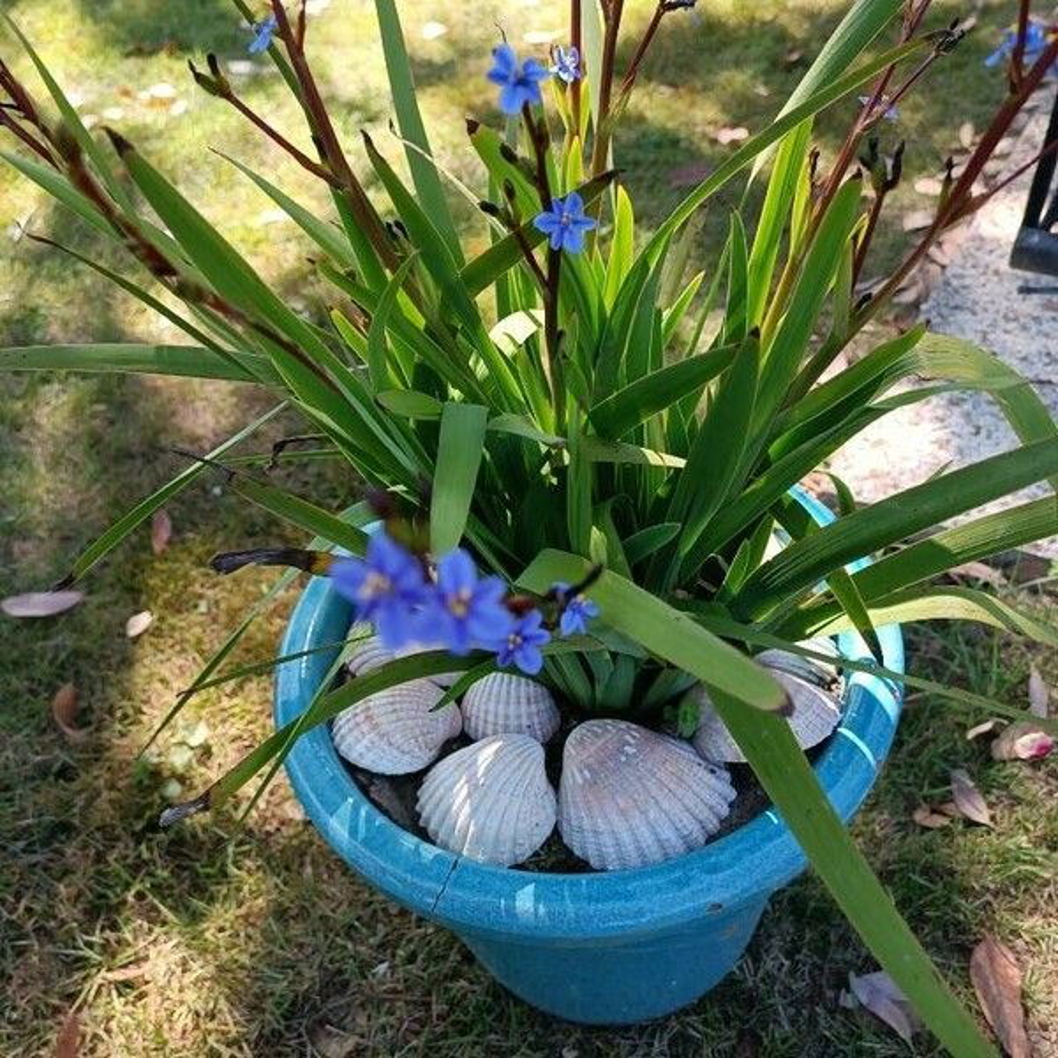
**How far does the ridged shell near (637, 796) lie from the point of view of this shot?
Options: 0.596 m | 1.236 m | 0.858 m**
0.858 m

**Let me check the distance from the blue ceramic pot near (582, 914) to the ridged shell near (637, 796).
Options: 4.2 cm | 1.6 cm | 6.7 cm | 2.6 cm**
6.7 cm

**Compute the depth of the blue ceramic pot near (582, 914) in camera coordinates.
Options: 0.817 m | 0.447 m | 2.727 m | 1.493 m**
0.817 m

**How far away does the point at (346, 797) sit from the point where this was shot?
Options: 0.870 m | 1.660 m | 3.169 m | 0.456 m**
0.870 m

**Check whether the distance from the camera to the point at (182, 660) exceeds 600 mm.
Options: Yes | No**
Yes

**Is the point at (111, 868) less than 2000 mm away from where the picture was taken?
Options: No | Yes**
Yes

